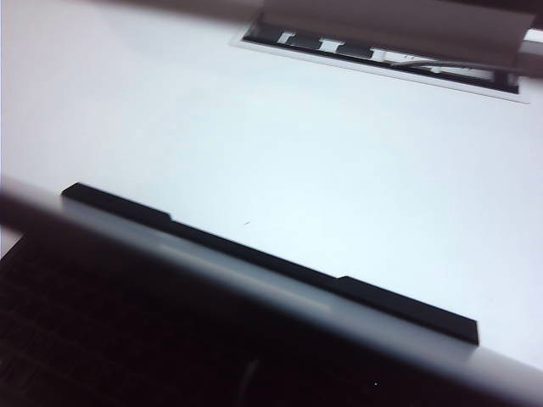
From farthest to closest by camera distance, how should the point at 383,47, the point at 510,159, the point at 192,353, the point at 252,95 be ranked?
the point at 383,47 > the point at 252,95 > the point at 510,159 > the point at 192,353

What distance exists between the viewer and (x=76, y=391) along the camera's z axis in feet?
0.82

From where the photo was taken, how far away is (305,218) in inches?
14.03

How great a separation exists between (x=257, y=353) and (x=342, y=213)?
153 millimetres

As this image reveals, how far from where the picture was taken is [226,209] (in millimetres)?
363

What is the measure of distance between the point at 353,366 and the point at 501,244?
18.2cm

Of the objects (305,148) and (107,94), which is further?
(107,94)

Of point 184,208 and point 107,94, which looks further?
point 107,94

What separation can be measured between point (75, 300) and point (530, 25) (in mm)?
604

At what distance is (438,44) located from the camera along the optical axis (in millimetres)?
541

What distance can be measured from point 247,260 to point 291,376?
9.6cm

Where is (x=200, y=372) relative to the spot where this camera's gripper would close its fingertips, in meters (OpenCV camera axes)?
(-0.041, 0.075, 0.160)

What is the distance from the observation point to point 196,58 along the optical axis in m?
0.52

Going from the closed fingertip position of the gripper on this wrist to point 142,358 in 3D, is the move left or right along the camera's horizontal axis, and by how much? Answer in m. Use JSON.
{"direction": "left", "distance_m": 0.082}

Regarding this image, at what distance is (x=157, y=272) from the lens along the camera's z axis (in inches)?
11.81

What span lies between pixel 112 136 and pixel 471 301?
15.21 inches

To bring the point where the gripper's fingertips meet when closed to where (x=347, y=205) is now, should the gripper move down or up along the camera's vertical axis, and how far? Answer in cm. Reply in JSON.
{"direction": "up", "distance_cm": 3.4}

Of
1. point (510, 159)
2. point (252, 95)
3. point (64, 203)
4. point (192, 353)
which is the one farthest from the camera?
point (252, 95)

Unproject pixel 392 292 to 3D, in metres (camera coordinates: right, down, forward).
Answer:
(0.088, 0.069, 0.295)

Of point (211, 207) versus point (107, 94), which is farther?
point (107, 94)

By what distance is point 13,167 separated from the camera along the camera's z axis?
0.40 metres

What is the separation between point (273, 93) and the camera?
0.47m

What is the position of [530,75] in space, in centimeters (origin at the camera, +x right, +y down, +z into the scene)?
(32.9, -16.4, 49.9)

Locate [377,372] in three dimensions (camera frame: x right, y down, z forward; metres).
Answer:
(0.067, 0.113, 0.256)

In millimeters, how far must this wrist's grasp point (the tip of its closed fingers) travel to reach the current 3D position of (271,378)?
177

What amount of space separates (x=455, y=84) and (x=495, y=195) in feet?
0.60

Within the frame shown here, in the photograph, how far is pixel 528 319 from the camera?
29.8 cm
